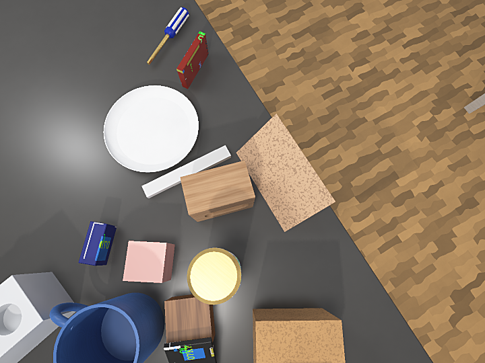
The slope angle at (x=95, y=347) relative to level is 90°.
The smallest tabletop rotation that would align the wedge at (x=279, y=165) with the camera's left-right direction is 60°.
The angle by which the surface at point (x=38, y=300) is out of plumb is 0°.
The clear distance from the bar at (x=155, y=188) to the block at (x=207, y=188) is 17 mm.
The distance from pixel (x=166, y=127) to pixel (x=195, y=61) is 115 mm.
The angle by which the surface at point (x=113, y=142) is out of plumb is 63°.
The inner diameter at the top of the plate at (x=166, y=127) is 144 mm.
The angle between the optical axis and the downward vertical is 15°.
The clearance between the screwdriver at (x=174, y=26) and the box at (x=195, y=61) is 56 mm.
